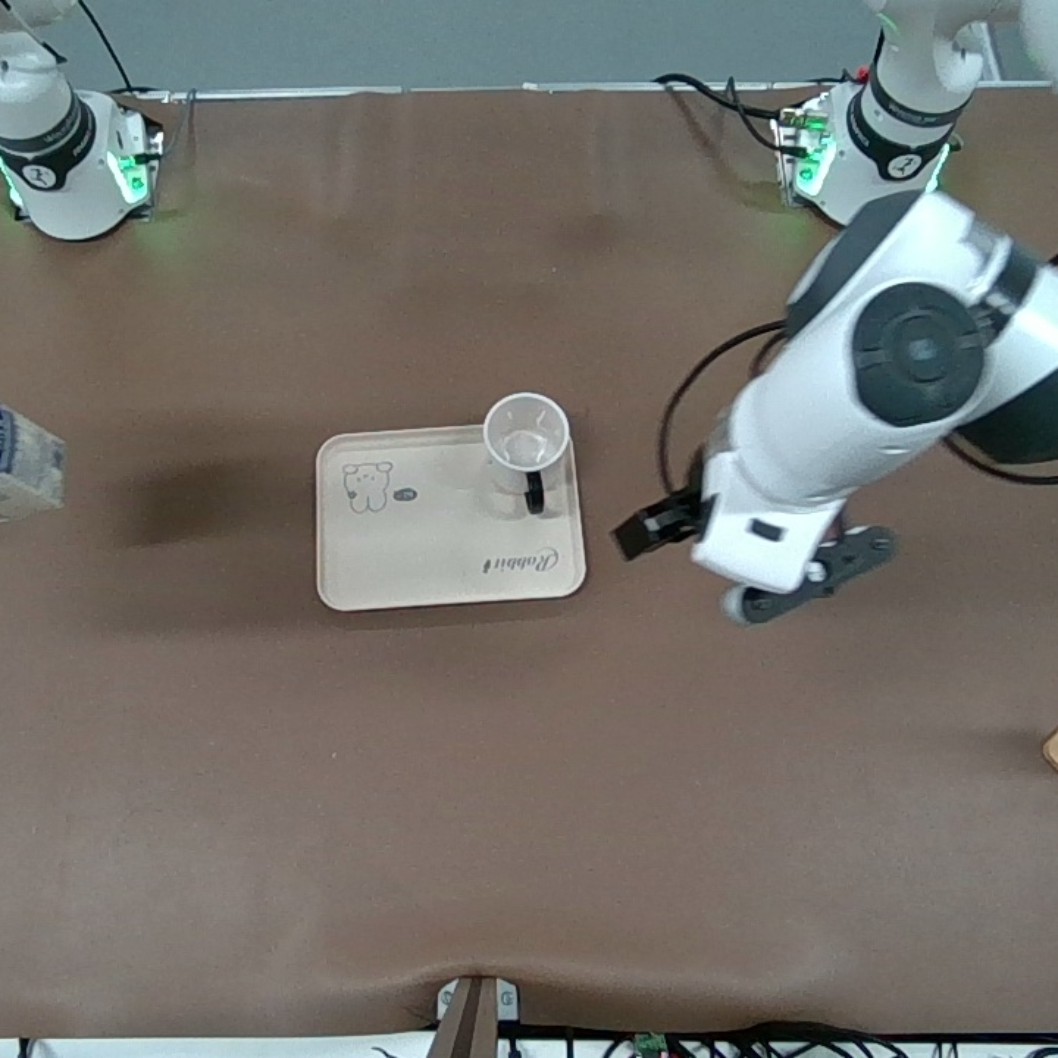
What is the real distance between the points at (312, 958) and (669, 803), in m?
0.397
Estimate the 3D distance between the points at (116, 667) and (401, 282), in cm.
58.5
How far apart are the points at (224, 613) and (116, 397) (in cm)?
31.7
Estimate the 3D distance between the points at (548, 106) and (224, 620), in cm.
82.1
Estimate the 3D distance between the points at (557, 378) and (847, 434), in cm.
74.4
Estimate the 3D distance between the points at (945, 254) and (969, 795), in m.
0.739
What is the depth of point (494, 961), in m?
0.945
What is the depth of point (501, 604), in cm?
109.7
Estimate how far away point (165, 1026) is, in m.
0.954
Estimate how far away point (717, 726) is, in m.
1.046
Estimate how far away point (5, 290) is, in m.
1.261
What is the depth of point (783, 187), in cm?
129.0
